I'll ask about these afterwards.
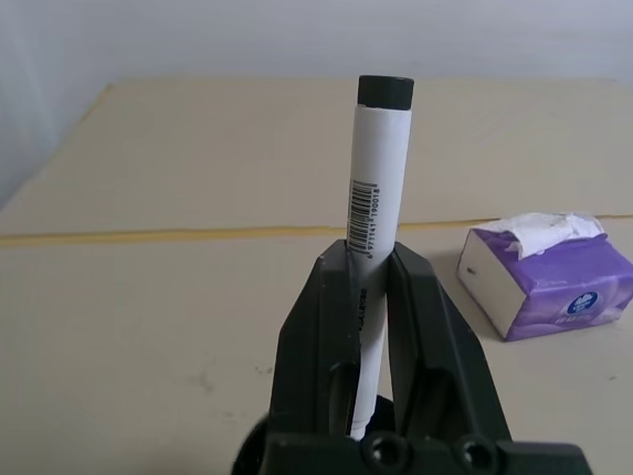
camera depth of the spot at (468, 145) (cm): 66
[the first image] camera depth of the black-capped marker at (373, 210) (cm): 12
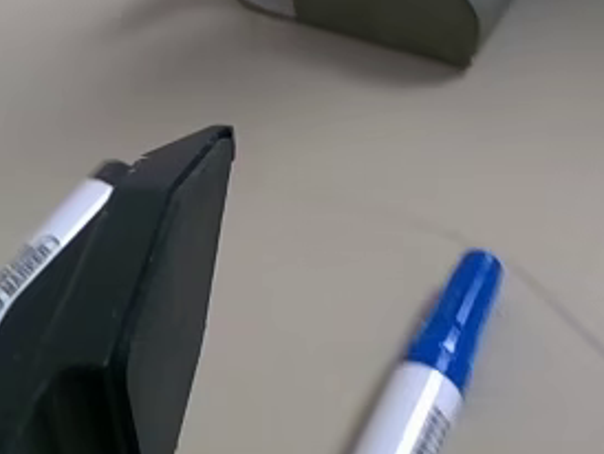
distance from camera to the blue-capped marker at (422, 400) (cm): 16
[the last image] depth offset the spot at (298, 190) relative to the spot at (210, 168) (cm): 9
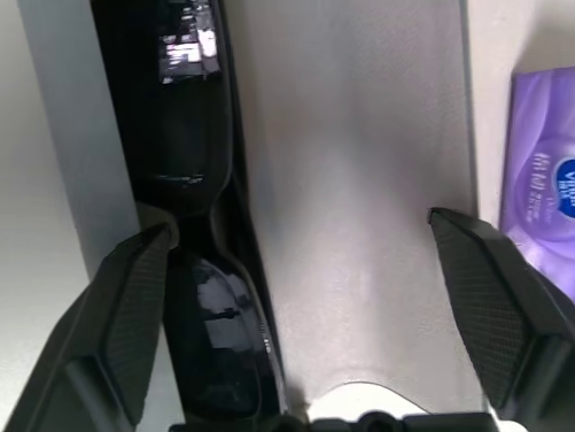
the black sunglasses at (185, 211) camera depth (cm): 12
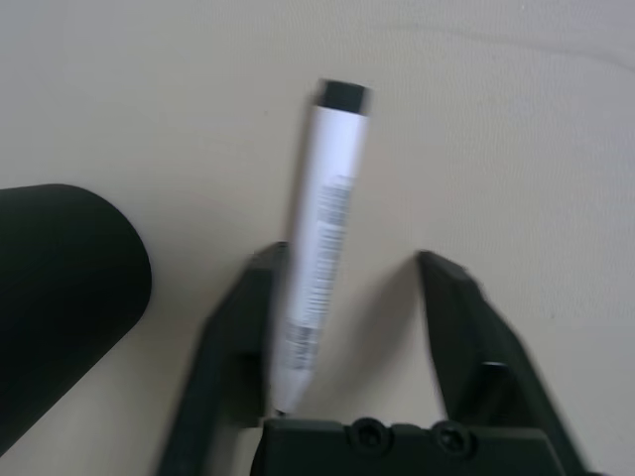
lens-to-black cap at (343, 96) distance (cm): 11
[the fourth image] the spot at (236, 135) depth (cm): 12
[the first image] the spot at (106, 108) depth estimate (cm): 75
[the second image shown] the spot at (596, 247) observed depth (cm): 19
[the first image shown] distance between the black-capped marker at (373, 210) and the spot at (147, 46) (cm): 86
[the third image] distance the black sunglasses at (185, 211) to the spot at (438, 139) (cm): 7
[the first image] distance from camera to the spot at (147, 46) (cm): 82
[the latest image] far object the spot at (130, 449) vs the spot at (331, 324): spot at (130, 449)
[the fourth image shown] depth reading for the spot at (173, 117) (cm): 13
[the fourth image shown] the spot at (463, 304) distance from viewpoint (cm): 9
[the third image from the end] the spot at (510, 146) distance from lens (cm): 22
